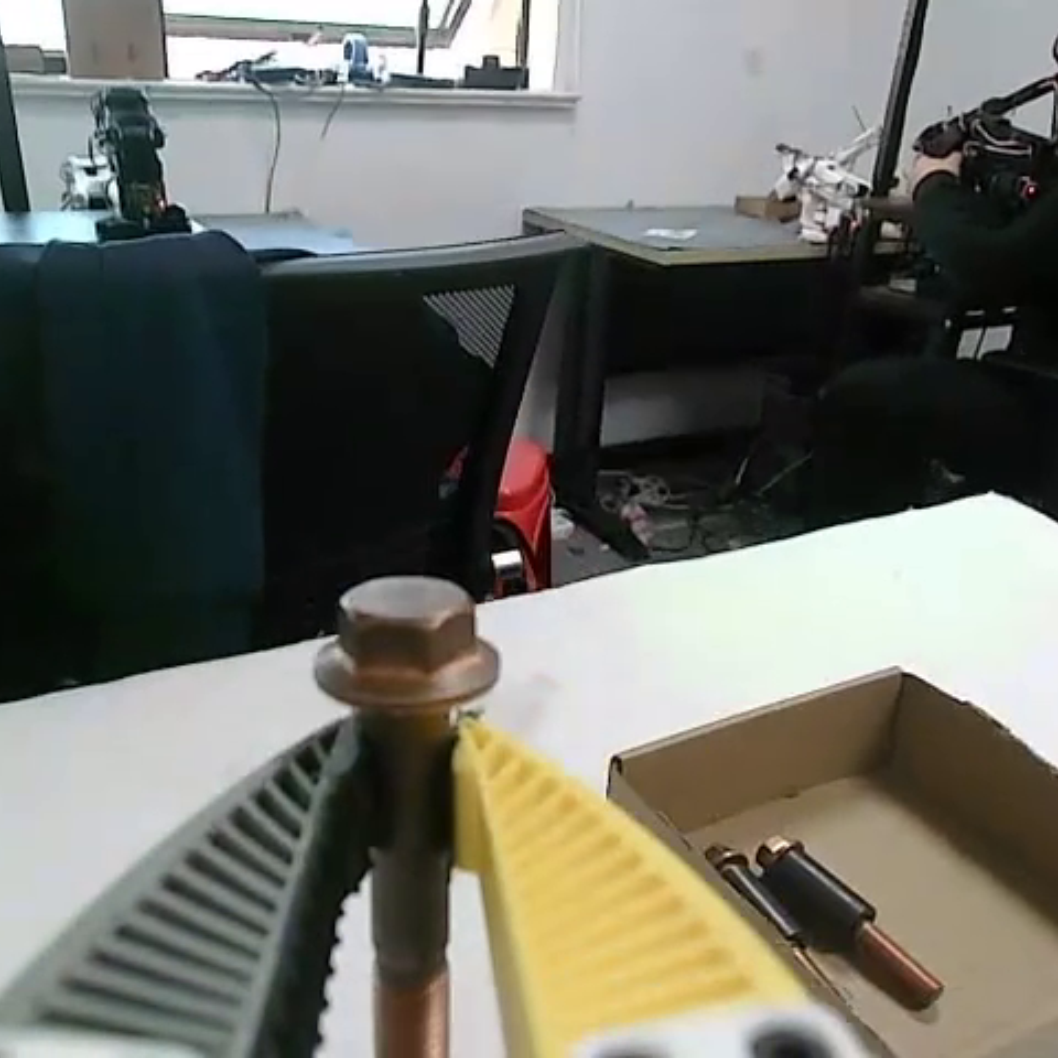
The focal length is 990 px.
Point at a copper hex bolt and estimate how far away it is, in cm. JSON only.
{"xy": [834, 909], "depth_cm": 36.0}
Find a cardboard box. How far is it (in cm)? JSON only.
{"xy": [1019, 882], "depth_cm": 39.4}
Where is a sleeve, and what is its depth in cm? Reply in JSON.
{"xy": [1023, 258], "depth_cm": 152.7}
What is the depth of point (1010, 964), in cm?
35.8
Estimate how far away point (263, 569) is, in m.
0.595
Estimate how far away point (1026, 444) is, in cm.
161.9
